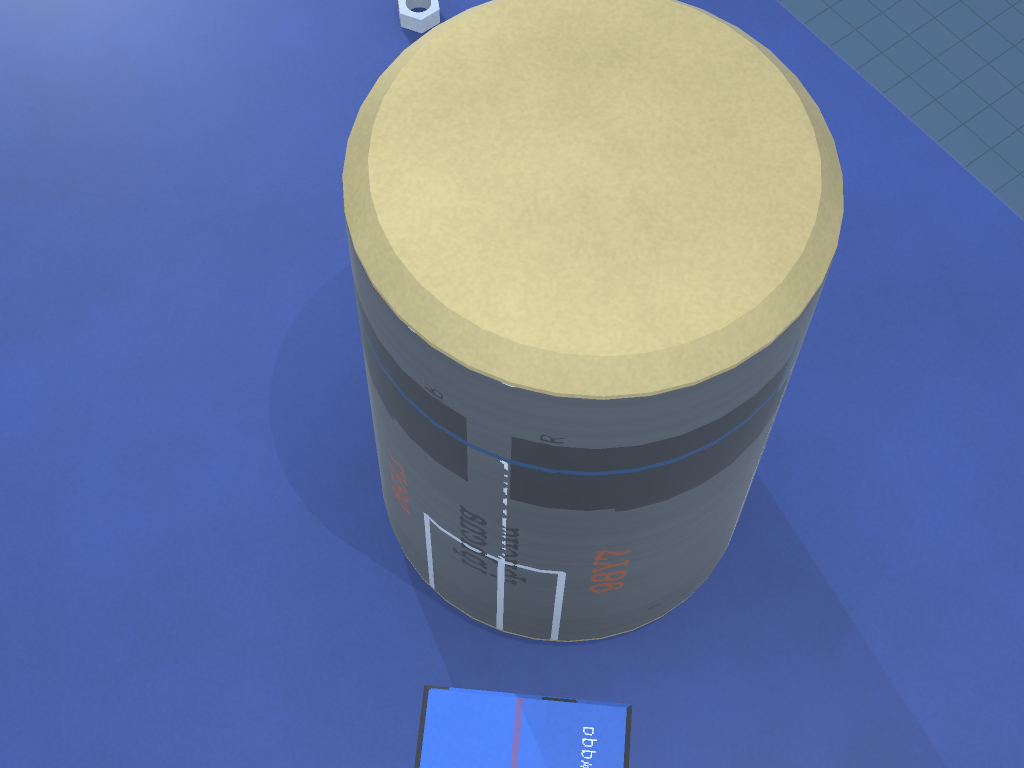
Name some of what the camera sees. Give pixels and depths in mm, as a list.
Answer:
- nut [419,18]: 374 mm

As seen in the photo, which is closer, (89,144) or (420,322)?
(420,322)

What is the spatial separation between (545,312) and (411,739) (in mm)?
116

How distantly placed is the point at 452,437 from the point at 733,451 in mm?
45

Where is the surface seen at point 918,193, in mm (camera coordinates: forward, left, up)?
(358, -94, 44)

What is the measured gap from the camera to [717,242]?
0.718 feet

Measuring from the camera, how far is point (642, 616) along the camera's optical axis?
0.975 feet

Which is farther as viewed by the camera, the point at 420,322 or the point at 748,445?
the point at 748,445

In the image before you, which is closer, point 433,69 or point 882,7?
point 433,69

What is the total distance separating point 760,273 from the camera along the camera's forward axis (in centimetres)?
21.7

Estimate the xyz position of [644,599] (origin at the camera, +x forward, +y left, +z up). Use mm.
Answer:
(288, -25, -40)

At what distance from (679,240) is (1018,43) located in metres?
1.446

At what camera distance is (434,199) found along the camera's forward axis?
0.727 ft

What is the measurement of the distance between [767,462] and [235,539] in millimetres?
111

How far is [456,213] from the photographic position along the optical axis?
22.1cm

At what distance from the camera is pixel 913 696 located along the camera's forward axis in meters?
0.301

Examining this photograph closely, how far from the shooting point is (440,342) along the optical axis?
21.4 cm

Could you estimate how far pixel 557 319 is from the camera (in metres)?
0.213
